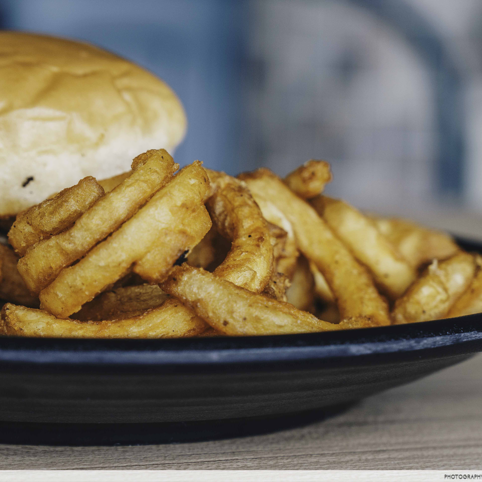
Tell me how far into the scene the seasoned fry at (109,329) sits, measured from the camera. Answer: 206mm.
Range to the spot at pixel (100,360)? Answer: 181mm.
how far away is the spot at pixel (117,162) from the seasoned fry at (109,329) Answer: 78mm.
Estimate depth: the spot at pixel (117,162). Answer: 271mm.
Are the camera and the spot at pixel (82,257) separated by more than 300mm? Answer yes or no. Answer: No.
